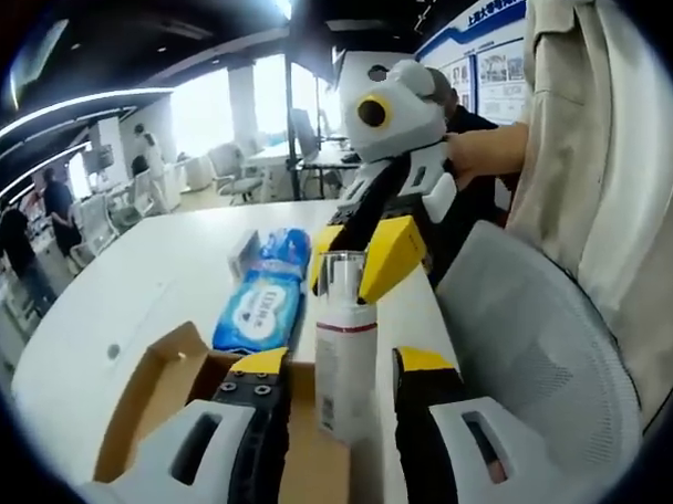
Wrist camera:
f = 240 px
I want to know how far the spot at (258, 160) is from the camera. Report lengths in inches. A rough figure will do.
84 inches
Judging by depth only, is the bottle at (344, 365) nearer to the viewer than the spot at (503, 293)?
yep
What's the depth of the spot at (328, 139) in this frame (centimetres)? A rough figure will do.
178 centimetres
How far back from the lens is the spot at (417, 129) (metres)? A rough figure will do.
0.15 metres
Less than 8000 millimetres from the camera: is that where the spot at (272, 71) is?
yep
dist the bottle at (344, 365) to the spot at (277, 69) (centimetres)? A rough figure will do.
524 centimetres
